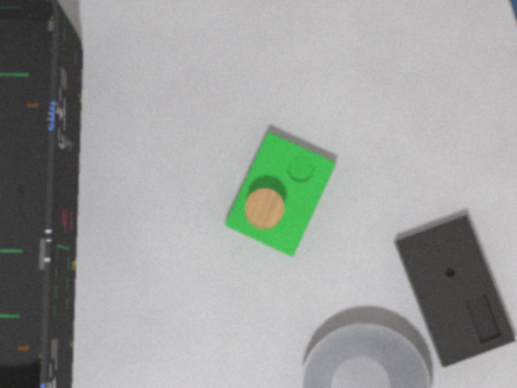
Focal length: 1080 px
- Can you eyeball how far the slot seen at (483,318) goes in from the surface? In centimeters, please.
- roughly 0.6 cm
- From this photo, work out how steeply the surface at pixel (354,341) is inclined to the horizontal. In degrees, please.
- roughly 49°
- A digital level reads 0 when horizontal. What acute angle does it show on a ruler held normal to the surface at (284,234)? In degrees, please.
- roughly 90°
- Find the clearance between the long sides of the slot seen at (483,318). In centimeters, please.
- roughly 1.5 cm
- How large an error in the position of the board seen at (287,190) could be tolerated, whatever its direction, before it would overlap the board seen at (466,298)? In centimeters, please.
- roughly 6.0 cm
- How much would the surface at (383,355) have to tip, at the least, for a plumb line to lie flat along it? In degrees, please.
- roughly 44°
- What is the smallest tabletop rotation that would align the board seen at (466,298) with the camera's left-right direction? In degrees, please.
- roughly 70°
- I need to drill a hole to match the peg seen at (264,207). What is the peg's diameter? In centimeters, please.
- roughly 2.6 cm
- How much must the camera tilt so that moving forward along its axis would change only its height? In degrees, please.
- roughly 6°
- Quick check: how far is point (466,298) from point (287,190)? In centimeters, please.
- roughly 14.4 cm
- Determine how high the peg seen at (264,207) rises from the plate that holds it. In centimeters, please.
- roughly 2.2 cm
